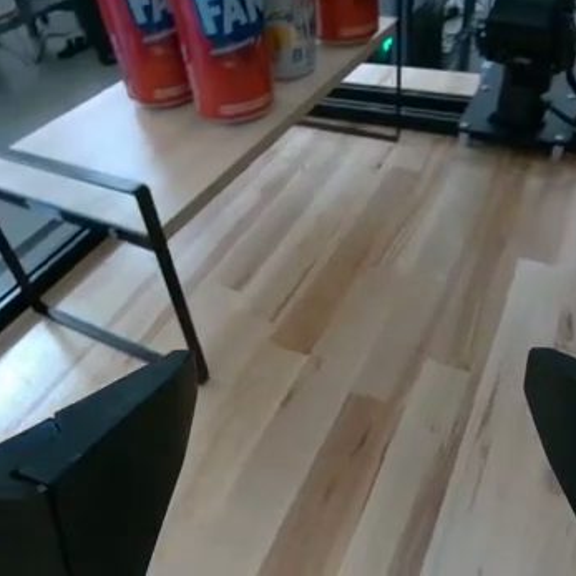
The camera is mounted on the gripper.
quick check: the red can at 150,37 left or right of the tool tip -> left
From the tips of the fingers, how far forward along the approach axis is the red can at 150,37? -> 357 millimetres
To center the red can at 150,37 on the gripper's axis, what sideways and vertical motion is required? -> 141 millimetres to the left, then 92 millimetres up
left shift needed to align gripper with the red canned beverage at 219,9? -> yes
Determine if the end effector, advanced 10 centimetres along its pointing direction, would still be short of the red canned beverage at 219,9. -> yes
